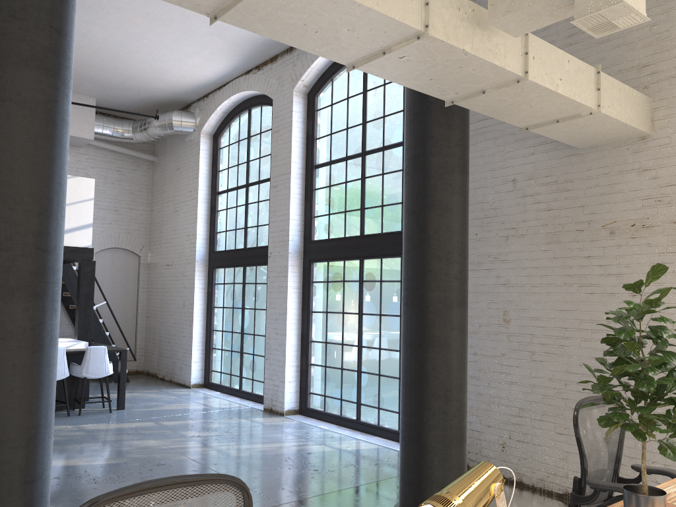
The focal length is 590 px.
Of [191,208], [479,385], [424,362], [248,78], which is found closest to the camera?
[424,362]

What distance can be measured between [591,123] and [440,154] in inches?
44.4

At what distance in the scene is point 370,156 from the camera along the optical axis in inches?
303

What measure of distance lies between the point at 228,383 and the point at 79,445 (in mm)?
3921

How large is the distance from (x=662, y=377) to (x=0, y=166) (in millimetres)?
3007

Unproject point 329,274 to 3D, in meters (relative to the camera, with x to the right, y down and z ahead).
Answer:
(-0.12, 0.16, 8.21)

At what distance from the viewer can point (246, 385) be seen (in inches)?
384

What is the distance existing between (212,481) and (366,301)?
577 cm

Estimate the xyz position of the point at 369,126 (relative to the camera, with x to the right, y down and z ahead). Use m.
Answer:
(0.41, -1.80, 7.74)

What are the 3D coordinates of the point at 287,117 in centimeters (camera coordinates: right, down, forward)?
(-75, -216, 870)

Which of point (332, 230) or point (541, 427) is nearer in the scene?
point (541, 427)

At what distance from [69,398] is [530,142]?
23.2ft

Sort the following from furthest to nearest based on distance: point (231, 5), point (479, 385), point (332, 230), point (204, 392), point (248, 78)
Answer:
point (204, 392) → point (248, 78) → point (332, 230) → point (479, 385) → point (231, 5)

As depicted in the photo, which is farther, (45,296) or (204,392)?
(204,392)

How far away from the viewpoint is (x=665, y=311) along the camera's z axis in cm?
447

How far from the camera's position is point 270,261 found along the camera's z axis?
881cm

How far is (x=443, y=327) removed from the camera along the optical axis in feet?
14.6

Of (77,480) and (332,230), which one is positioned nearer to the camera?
(77,480)

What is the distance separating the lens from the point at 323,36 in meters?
3.02

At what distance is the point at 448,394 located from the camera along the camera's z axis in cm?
443

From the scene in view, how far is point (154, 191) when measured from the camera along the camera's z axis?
12.6 meters

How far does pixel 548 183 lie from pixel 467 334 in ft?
5.60

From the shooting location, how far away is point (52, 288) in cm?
276
